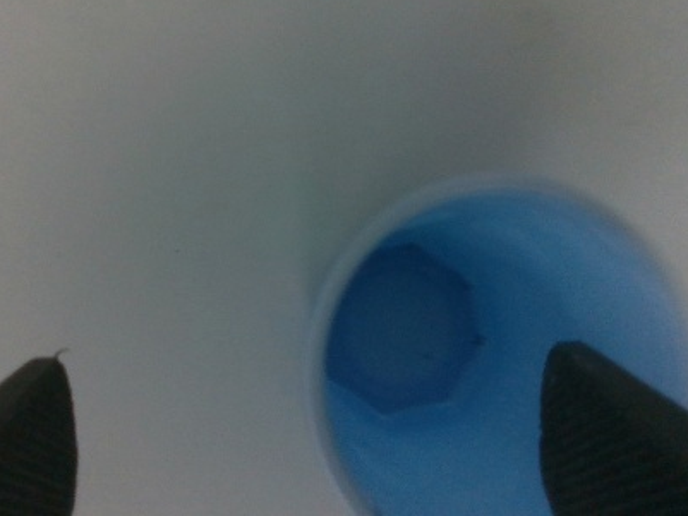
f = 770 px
Which way must you shift to be aligned with the cup seen at <489, 348>: left or right?
(1) left
(2) right
(2) right
how far till the fingertips are even with the cup seen at <489, 348>
(1) 8 cm
(2) 4 cm
(1) 8 cm
